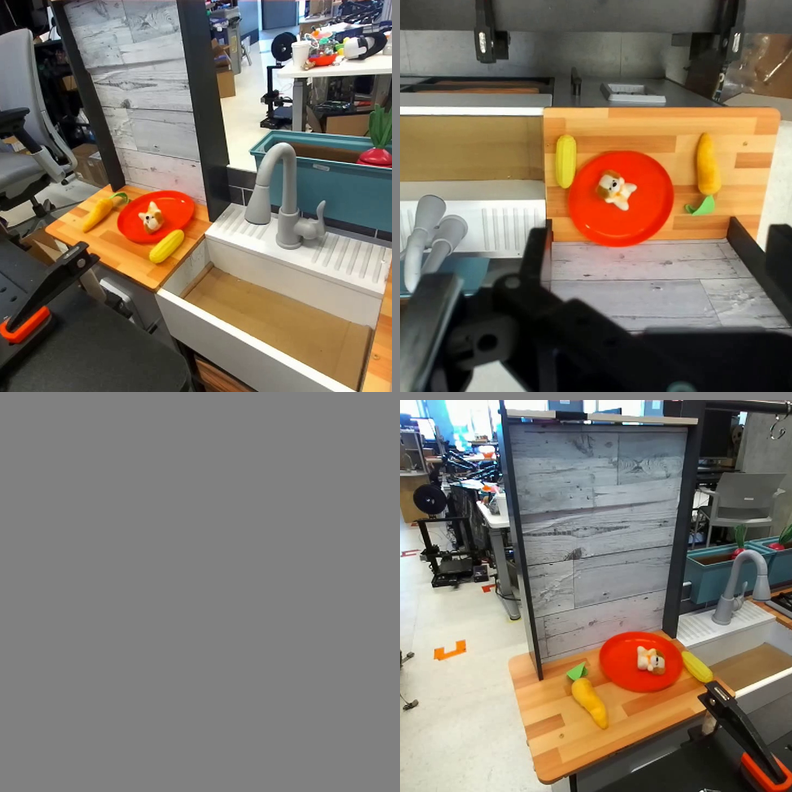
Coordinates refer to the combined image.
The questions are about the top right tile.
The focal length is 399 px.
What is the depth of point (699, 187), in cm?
66.0
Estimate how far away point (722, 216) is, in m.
0.701
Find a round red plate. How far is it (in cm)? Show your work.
Position in the image: (643, 214)
Opposite edges: (567, 198), (674, 198)
Apparent size = 674 - 567 = 107 px
True size ≈ 17.7 cm
Distance from the camera = focal length * true size / apparent size = 399 * 17.7 / 107 = 66.0 cm
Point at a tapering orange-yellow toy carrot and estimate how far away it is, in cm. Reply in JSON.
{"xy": [707, 165], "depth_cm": 63.8}
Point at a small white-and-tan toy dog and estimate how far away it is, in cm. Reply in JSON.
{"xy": [616, 190], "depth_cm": 62.3}
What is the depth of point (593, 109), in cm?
64.2
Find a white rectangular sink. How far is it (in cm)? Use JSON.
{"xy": [445, 110], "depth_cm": 66.0}
